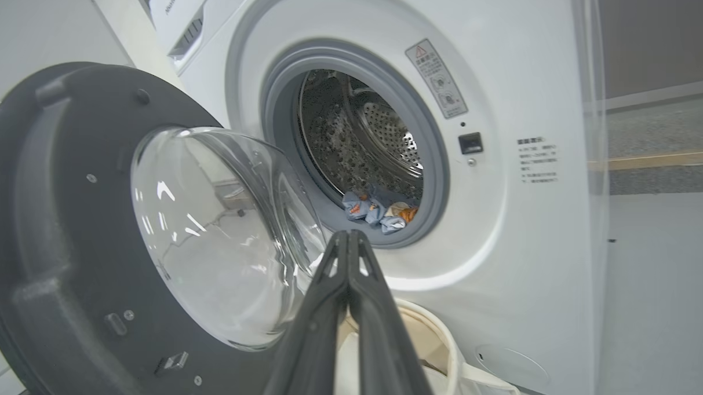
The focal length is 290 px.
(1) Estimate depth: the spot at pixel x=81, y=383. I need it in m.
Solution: 0.155 m.
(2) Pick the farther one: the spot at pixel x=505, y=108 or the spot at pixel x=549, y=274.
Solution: The spot at pixel x=549, y=274.
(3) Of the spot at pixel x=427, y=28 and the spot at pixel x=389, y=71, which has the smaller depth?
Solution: The spot at pixel x=427, y=28.
